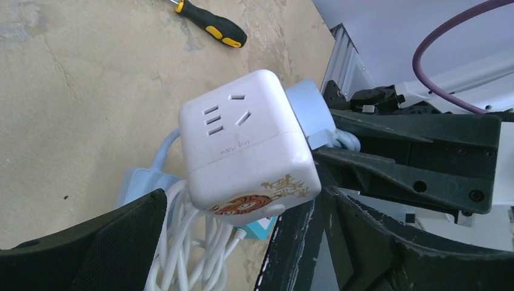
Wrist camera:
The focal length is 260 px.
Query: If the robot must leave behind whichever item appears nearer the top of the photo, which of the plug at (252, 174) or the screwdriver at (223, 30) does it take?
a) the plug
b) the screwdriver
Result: a
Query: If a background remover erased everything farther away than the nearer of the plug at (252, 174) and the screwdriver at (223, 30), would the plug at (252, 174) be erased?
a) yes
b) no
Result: b
